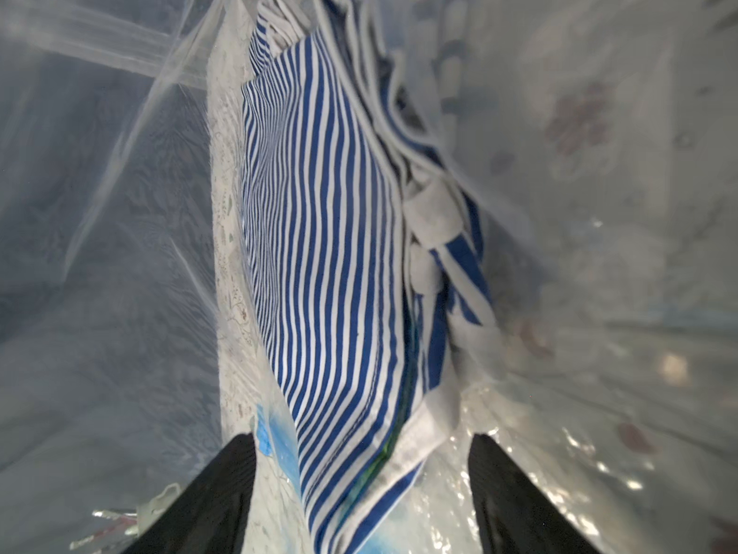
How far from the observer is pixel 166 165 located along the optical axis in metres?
0.509

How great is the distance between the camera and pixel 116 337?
1.586ft

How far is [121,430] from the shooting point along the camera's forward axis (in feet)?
1.622

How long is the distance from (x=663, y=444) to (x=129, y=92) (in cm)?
66.4

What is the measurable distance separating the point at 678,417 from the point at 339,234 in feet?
0.434

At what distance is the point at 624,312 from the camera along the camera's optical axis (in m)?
0.081

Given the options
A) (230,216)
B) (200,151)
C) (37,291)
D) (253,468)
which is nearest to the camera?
(253,468)

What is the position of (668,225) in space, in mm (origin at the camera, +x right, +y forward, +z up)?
(69, 73, 11)

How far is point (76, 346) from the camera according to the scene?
456mm

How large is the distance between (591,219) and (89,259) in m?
0.603

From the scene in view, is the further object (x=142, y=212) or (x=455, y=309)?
(x=142, y=212)

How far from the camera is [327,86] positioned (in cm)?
15.8

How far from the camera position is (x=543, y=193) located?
0.310ft

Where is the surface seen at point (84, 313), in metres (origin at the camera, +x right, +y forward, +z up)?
(-0.421, 0.459, -0.051)

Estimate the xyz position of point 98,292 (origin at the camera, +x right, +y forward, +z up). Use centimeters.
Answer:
(-40.7, 46.8, -2.2)

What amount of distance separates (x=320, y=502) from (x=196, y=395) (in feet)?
1.647

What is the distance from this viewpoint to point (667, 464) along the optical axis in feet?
0.251

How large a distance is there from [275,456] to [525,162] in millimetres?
313

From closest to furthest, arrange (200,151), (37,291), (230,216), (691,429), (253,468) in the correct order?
1. (691,429)
2. (253,468)
3. (230,216)
4. (37,291)
5. (200,151)

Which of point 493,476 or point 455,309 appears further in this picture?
point 455,309

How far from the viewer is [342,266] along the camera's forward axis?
159 millimetres

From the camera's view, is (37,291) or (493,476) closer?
(493,476)

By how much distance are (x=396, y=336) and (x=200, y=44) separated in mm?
587
